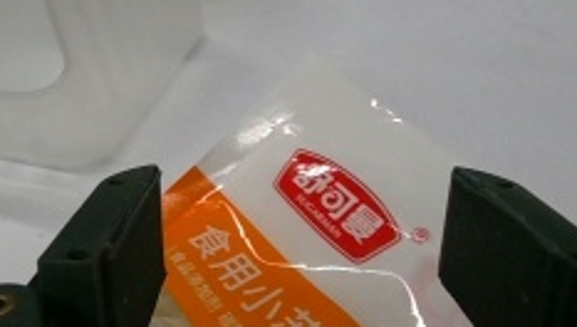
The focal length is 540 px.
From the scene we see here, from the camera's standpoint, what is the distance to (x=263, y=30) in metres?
0.31

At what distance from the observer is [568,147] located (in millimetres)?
221

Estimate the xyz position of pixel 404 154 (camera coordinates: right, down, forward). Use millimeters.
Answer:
(38, -3, 181)

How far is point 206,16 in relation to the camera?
33.5cm

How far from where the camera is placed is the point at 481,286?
0.09 metres

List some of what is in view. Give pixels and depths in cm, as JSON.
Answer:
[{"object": "snack bag", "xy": [328, 298], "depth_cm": 15.8}]

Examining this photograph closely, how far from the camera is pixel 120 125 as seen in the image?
0.25m

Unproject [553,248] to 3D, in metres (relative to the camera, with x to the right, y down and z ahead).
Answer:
(0.036, 0.012, 0.075)

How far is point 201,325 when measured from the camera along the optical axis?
15.3 centimetres

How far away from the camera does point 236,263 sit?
0.561ft

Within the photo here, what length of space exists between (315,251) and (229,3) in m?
0.22

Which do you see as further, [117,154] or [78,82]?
[117,154]

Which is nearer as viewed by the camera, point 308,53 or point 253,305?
point 253,305

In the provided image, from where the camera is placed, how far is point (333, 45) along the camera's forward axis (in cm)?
29.3

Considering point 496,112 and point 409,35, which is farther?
point 409,35

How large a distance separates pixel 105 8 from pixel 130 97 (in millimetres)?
45

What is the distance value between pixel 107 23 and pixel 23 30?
0.10 m

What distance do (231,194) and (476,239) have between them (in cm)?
10.9
